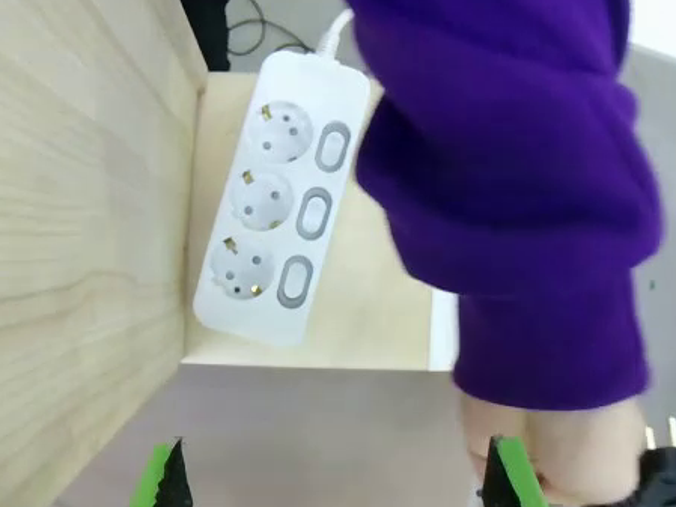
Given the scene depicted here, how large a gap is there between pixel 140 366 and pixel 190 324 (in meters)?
0.112

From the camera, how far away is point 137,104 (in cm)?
21.5

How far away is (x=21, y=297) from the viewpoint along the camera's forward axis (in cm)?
12.0

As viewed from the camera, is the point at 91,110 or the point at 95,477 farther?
the point at 95,477

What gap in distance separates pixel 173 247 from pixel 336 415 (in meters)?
0.191

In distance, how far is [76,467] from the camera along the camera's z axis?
152 mm

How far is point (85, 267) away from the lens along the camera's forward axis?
0.544ft

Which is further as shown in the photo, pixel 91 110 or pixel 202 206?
pixel 202 206

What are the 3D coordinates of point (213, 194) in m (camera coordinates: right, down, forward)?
(-0.083, -0.040, 0.358)

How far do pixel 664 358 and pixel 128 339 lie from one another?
160.3 cm

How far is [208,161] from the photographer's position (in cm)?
35.8

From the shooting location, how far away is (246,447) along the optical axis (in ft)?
1.329

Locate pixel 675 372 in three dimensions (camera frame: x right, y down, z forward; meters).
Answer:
(1.016, 0.333, 1.400)

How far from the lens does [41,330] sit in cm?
13.3

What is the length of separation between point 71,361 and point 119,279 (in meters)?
0.056

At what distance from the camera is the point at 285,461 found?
0.408m

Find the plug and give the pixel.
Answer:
[655, 480]
